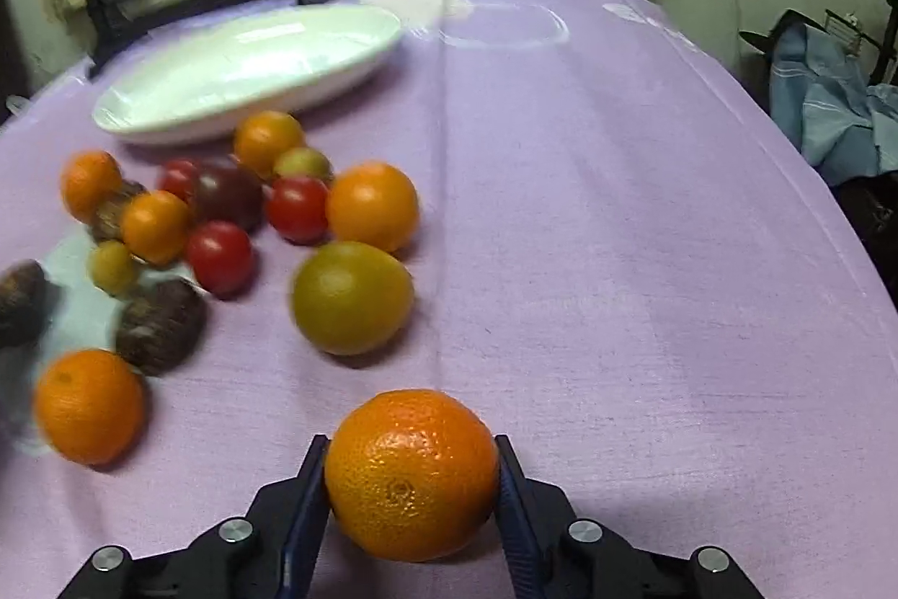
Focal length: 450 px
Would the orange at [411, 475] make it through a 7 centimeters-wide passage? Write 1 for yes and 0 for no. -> 1
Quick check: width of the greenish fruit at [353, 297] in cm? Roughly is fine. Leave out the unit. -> 4
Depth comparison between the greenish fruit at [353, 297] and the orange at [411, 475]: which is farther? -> greenish fruit
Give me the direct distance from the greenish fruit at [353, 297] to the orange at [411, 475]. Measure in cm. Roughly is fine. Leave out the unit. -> 6
